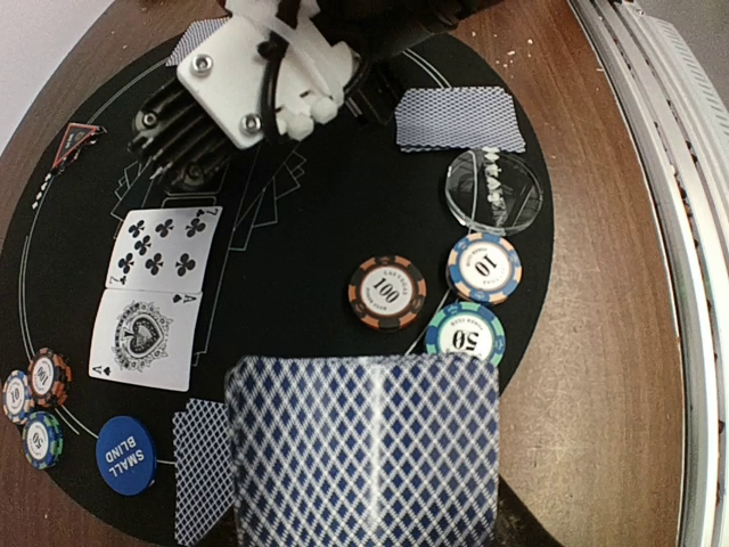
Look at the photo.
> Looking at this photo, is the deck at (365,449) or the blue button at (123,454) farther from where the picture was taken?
The blue button
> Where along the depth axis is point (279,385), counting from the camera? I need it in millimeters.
62 mm
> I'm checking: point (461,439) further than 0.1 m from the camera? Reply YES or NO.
NO
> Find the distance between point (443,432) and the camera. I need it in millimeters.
65 mm
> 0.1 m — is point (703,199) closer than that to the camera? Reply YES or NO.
NO
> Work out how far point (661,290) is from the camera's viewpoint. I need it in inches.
7.7 in
